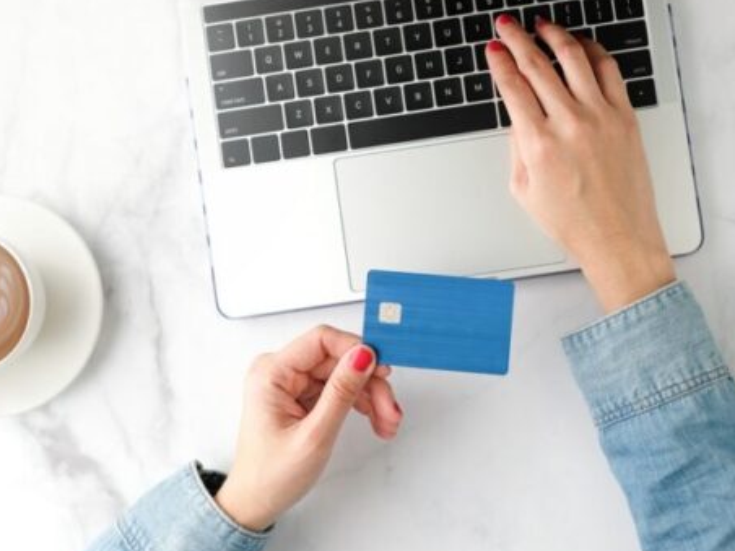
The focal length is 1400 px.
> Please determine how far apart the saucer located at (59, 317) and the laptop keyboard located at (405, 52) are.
~0.275 m
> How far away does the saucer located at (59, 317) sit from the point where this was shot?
~0.882 m
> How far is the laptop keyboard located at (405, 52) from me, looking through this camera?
~0.855 m
